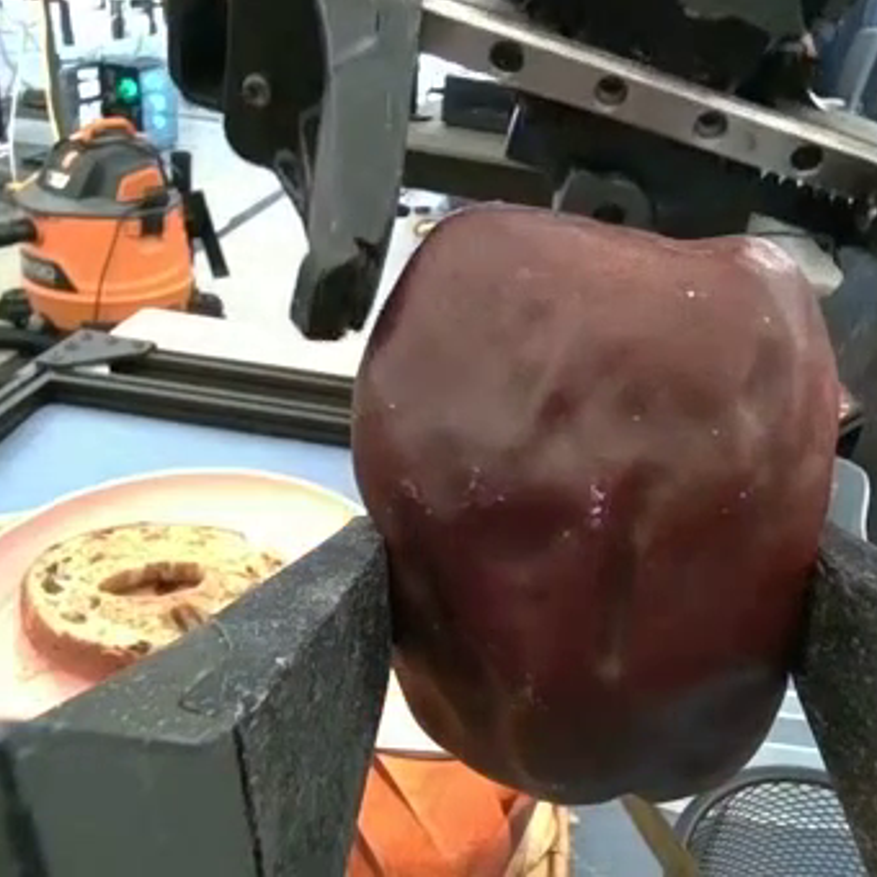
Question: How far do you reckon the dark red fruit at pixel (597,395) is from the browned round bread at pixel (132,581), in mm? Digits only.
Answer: 354

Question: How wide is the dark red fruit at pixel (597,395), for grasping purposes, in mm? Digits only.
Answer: 52

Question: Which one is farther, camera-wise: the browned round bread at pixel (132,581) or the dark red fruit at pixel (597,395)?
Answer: browned round bread

